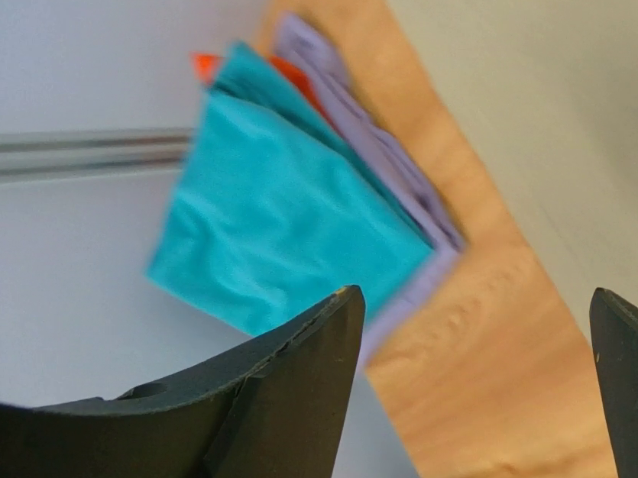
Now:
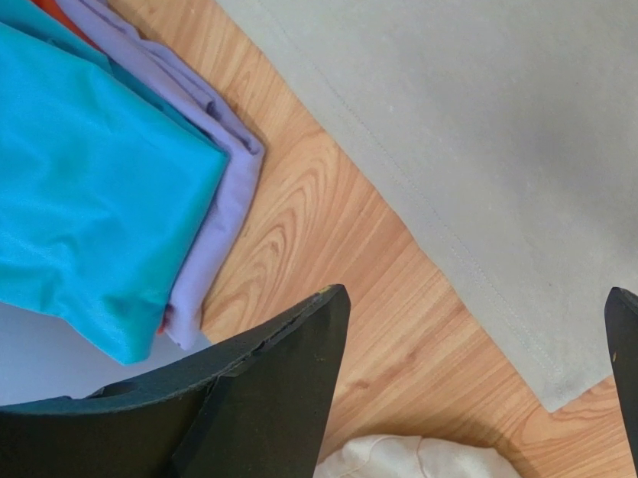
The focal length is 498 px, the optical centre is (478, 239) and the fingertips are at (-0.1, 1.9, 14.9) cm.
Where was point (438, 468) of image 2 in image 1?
out of view
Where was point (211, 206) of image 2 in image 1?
[406, 282]
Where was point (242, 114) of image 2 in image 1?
[449, 208]
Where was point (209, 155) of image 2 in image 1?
[418, 246]
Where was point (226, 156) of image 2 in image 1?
[432, 249]
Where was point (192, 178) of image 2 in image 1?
[399, 261]
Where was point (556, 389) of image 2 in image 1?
out of view
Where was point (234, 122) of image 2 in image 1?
[443, 216]
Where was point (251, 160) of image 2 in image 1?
[454, 256]
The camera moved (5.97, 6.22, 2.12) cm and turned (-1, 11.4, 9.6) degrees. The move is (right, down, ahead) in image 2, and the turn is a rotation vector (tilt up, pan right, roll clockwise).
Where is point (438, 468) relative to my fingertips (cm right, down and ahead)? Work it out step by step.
In image 1: out of view, so can't triangulate
Depth ≈ 29.1 cm
Right of the camera = (x − centre x) × depth ÷ focal length = (438 − 478) × 29.1 ÷ 498 = -2.3 cm
Down from the camera = (y − centre y) × depth ÷ focal length = (468 − 239) × 29.1 ÷ 498 = 13.4 cm
Offset = (right, down, depth) − fingertips = (-2.3, 13.4, 29.1) − (-0.1, 1.9, 14.9) = (-2.2, 11.5, 14.2) cm
Between the fingers? no
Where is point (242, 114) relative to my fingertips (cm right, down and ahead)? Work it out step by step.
In image 1: (449, 208)
Lens distortion: small
With the camera's turn undone = (449, 208) rotated by (1, -11.4, -9.6) degrees = (342, 212)
Parallax in x = 342 − 242 = 100 px
Pixels from centre = 342 − 478 = -136 px
Depth = (focal length × move right − pixels from centre × move ahead) ÷ parallax = (498 × 5.97 − (-136) × 2.12) ÷ 100 = (2973.06 − (-288.32)) ÷ 100 = 3261.38 ÷ 100 = 32.6 cm
Right of the camera ≈ -15.6 cm
Down from the camera ≈ -8.2 cm
Offset = (right, down, depth) − fingertips = (-15.6, -8.2, 32.6) − (-0.1, 1.9, 14.9) = (-15.5, -10.1, 17.7) cm
Between the fingers? no
